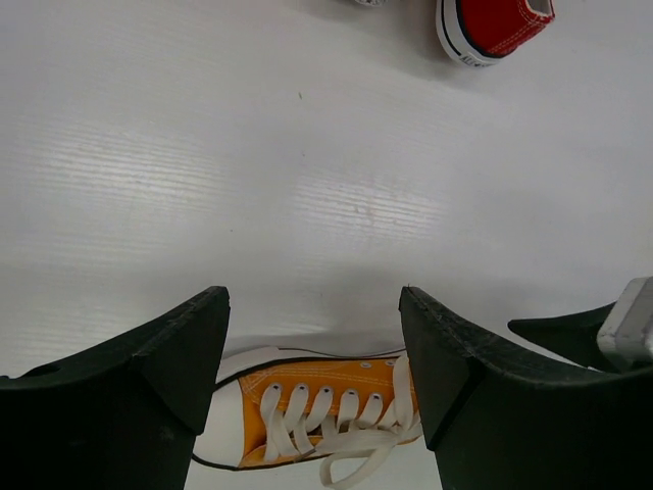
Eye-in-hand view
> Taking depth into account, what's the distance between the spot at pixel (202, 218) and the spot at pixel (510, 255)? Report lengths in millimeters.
I'd say 275 mm.
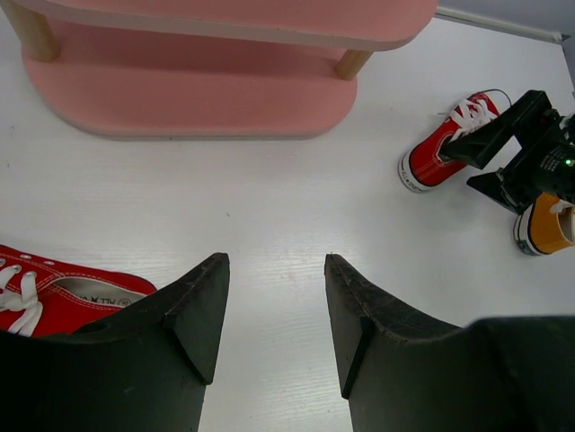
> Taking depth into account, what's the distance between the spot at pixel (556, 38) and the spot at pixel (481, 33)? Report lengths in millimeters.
I'd say 218 mm.
